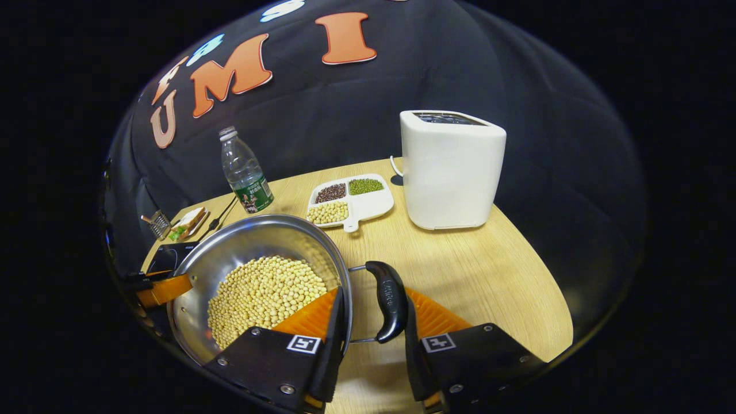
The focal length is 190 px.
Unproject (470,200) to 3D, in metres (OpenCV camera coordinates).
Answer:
(0.131, -0.034, 0.208)

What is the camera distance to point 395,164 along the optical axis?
0.464 m

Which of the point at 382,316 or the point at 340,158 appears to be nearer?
the point at 382,316

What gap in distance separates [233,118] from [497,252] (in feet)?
2.465

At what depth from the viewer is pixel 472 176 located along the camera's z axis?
0.185 meters

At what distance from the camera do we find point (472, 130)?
0.486 feet

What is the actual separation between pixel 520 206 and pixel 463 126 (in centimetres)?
56.2

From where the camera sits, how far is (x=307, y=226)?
0.194 meters

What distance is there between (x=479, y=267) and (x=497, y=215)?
0.382ft

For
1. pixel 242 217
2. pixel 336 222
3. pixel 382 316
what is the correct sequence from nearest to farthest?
pixel 382 316, pixel 336 222, pixel 242 217

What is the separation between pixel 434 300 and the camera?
16.4 cm

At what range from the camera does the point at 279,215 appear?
21.6 cm

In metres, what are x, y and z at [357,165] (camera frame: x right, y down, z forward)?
(-0.019, -0.189, 0.505)

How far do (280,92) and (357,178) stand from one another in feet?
1.304

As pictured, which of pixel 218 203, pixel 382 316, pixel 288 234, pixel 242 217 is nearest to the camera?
pixel 382 316

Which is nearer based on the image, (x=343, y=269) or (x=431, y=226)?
(x=343, y=269)

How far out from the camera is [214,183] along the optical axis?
56.7 cm

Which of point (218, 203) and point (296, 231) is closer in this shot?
point (296, 231)

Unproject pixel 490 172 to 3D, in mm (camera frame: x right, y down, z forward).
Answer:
(148, -70, 178)

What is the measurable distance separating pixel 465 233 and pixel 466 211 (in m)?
0.034

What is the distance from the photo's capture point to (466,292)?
0.161 m

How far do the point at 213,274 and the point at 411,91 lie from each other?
679 mm

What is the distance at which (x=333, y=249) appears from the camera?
6.26 inches
